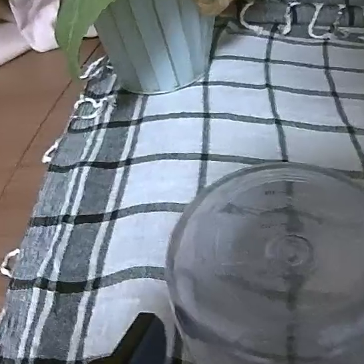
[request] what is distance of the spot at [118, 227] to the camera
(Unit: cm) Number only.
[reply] 27.5
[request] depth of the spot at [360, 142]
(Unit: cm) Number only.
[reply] 30.0
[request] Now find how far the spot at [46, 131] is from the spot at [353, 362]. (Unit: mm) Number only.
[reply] 354
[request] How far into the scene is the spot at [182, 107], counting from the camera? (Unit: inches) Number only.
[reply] 14.3
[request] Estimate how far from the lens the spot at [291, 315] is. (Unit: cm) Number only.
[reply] 10.0
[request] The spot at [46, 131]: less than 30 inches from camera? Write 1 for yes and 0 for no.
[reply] 1
